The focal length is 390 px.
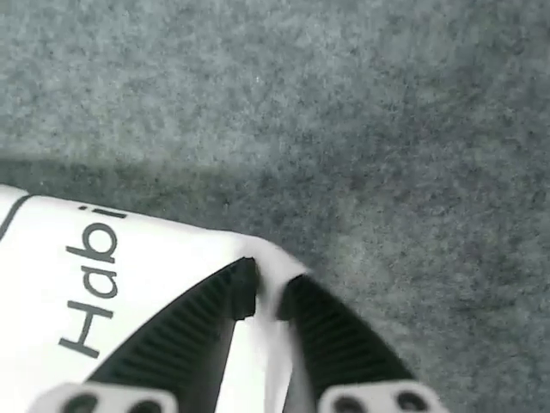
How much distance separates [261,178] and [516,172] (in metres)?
0.100

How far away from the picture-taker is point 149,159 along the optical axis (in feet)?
0.498

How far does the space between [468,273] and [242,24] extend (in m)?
0.133

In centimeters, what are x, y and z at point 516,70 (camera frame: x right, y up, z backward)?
(8.6, 5.1, -14.4)

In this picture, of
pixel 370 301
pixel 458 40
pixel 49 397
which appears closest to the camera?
pixel 49 397

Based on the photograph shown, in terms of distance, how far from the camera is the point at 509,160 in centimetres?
15.2

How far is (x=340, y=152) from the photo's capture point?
15.2 cm

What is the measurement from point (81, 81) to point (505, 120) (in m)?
0.160

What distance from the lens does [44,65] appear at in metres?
0.143

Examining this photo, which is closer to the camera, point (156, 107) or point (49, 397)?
point (49, 397)

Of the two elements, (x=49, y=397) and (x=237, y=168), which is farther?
(x=237, y=168)

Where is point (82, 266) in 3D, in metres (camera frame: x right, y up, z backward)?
(-0.074, -0.022, -0.143)

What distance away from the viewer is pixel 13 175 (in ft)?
0.501

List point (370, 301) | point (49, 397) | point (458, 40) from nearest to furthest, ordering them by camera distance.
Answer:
point (49, 397) < point (458, 40) < point (370, 301)

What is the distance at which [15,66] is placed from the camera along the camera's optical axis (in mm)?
143

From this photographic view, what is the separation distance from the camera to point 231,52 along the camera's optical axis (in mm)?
143

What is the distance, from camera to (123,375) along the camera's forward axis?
0.079 m

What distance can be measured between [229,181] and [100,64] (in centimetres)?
6.3

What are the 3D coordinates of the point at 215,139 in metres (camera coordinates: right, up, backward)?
(-0.027, 0.026, -0.150)

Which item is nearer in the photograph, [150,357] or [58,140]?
[150,357]

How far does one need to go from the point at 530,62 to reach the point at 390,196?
7.0cm

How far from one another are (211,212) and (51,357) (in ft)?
0.279

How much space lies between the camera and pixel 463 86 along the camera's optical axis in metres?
0.146
